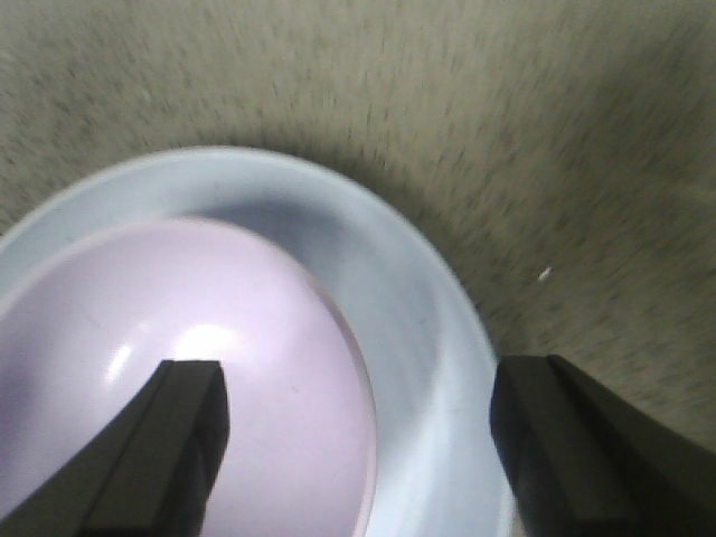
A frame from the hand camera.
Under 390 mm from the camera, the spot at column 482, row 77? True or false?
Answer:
true
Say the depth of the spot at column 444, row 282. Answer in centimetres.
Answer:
20.0 cm
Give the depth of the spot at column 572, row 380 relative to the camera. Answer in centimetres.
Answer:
9.7 cm
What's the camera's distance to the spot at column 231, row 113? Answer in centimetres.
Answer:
26.1 cm
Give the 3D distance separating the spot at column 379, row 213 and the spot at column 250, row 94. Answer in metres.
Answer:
0.098 m
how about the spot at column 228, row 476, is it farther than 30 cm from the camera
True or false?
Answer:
false
